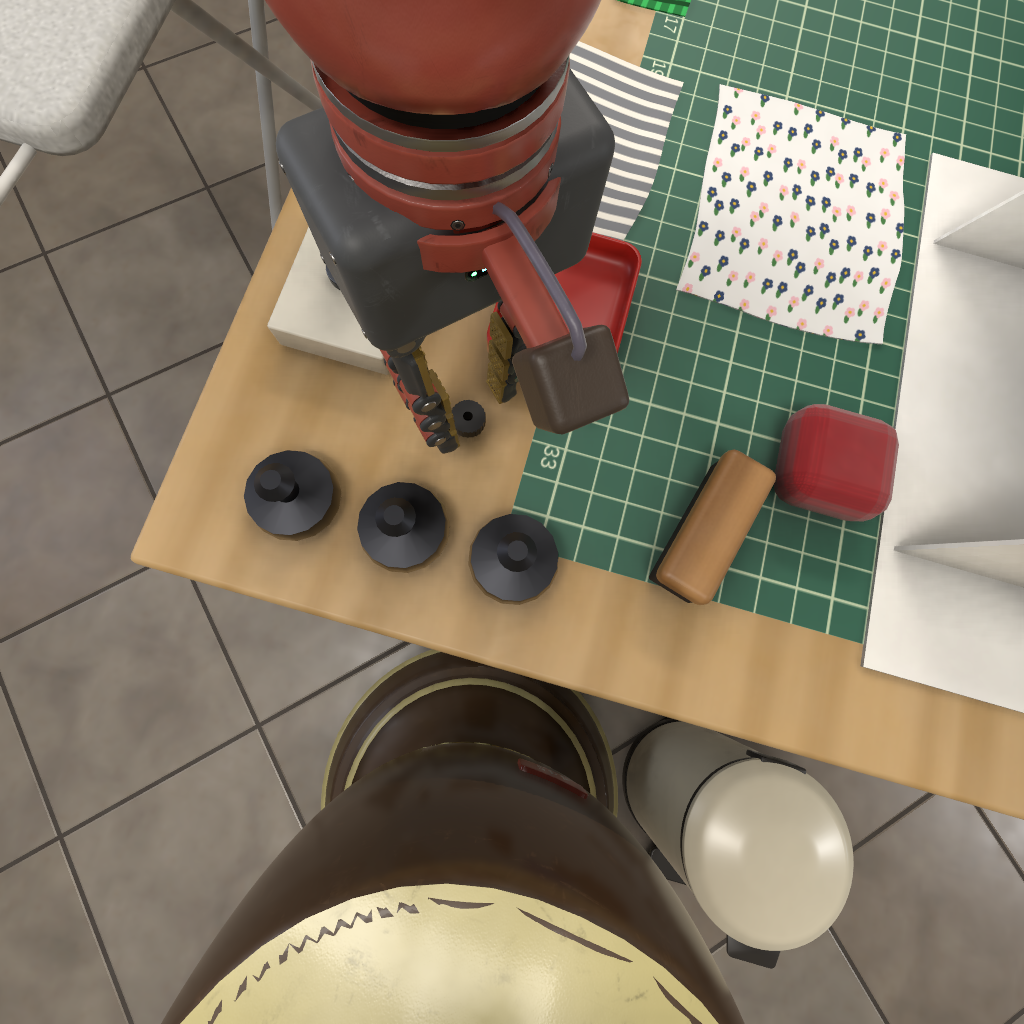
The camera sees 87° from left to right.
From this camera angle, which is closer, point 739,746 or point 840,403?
point 840,403

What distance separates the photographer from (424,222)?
14.7 centimetres

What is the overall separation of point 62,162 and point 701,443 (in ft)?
5.860

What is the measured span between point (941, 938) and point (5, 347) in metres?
2.393

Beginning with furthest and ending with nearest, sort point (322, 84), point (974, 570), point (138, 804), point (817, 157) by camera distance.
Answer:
point (138, 804)
point (817, 157)
point (974, 570)
point (322, 84)

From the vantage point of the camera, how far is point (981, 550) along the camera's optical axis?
0.325m

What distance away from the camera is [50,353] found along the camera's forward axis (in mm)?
1242

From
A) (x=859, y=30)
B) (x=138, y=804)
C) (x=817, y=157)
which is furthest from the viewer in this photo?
(x=138, y=804)

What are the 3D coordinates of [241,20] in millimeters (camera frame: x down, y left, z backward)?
(-1334, 734, -1458)

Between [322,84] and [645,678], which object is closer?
[322,84]

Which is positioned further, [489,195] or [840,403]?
[840,403]

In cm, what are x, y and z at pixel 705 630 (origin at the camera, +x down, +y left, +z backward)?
(7.8, -12.8, -35.4)

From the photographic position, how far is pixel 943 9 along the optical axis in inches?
18.67

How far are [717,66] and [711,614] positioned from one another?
451 mm

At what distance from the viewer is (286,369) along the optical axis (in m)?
0.376

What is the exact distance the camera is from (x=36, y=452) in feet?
3.918

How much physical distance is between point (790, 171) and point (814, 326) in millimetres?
136

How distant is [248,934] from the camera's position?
276 millimetres

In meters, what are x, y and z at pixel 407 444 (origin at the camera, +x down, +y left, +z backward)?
(-0.046, 0.072, -0.370)

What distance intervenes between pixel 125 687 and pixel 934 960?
5.683 feet

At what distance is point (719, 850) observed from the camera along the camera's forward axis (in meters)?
0.752

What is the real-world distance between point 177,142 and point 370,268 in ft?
5.606

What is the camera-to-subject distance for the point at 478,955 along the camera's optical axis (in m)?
0.262
